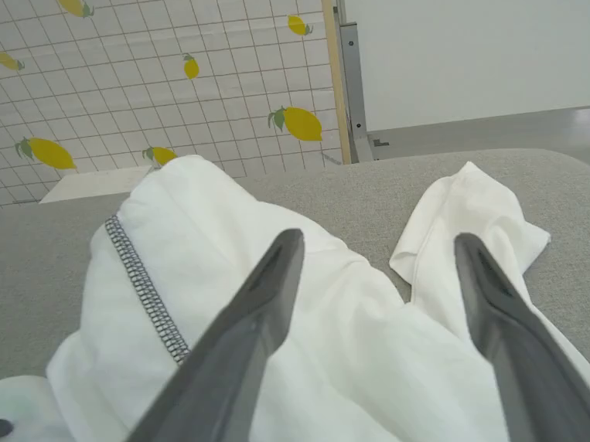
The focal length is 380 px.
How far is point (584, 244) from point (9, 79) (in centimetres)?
106.6

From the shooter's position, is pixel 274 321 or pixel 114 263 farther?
pixel 114 263

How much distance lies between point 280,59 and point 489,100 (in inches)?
23.51

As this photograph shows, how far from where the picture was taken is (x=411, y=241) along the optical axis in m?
0.29

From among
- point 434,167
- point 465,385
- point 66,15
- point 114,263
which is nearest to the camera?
point 465,385

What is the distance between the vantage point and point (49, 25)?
79.5 centimetres

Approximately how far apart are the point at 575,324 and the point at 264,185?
0.31 meters

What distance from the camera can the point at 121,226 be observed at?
20.5cm

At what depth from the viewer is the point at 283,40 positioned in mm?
770

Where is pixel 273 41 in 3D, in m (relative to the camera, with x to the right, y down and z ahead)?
(-0.043, -0.364, 0.772)

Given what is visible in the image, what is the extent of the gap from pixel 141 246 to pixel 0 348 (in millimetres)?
170

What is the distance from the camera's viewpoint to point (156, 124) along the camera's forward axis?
0.91 meters

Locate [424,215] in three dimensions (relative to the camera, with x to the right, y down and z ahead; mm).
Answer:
(107, -4, 301)

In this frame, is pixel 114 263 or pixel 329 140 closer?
pixel 114 263

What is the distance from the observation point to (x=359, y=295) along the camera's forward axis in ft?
0.76

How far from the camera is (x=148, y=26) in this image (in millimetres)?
780

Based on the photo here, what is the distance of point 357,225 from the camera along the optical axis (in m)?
0.33

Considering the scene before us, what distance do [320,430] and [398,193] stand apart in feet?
0.79

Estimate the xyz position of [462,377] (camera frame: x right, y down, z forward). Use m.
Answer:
(0.084, 0.080, 0.184)

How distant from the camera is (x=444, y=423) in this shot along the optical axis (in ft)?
0.56

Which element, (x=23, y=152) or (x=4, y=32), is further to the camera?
(x=23, y=152)

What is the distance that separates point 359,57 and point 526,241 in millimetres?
790

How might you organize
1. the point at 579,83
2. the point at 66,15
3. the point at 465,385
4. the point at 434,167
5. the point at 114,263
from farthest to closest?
the point at 579,83 > the point at 66,15 > the point at 434,167 > the point at 114,263 > the point at 465,385
